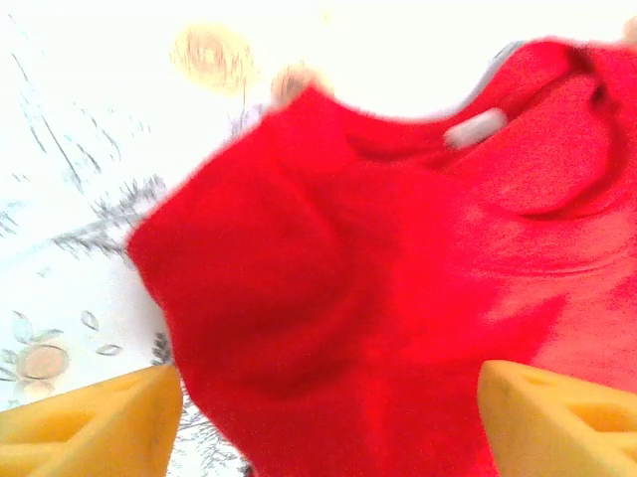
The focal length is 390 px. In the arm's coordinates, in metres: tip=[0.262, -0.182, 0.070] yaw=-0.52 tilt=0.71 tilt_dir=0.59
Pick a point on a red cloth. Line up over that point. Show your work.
Red cloth: pixel (313, 340)
Where the gripper would land: (280, 357)
Gap right in the picture ~ 0.010 m
Gap up in the picture ~ 0.006 m
Picture right, in the arm's axes = (cos(yaw), sin(yaw)) = (cos(-0.52), sin(-0.52)) = (0.868, -0.497)
Picture up, in the arm's axes = (-sin(yaw), cos(yaw)) = (0.497, 0.868)
Move = gap right * picture right + gap up * picture up = 0.010 * (0.868, -0.497) + 0.006 * (0.497, 0.868) = (0.012, 0.000) m
New position = tip + move = (0.262, -0.182) + (0.012, 0.000) = (0.274, -0.182) m
Distance to move = sqrt(0.012**2 + 0.000**2) = 0.012 m
Lined up before moving (within 0.02 m)? 0.012 < 0.02, so yes
